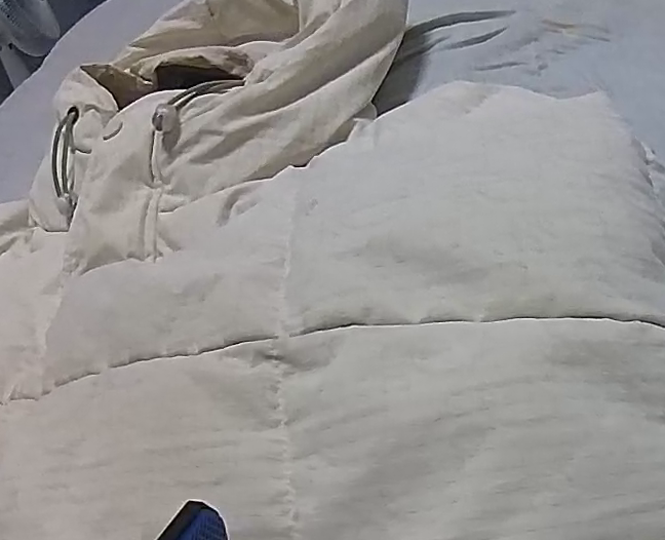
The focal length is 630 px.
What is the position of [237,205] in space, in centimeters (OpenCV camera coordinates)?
(-5.0, -3.3, 32.3)

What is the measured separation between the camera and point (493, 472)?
0.14 metres

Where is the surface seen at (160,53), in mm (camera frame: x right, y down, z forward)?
(-149, -177, 489)

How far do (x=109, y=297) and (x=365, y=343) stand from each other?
0.389 ft

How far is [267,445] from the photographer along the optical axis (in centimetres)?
17.1

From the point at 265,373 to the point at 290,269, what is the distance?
37 millimetres

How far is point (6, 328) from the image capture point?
0.34m

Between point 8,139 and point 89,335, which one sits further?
point 8,139

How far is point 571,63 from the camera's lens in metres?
0.39

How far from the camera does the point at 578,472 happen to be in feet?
0.47

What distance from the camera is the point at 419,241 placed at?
0.632 ft

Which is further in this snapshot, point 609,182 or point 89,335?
point 89,335

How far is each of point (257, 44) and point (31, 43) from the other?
151.8cm

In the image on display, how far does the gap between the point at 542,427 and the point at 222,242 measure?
139 mm

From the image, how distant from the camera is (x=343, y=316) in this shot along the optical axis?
185 mm

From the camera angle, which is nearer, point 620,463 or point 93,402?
point 620,463

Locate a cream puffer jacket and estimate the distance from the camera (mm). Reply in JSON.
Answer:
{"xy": [385, 330], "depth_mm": 178}

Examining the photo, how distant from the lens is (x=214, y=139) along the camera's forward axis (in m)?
0.34
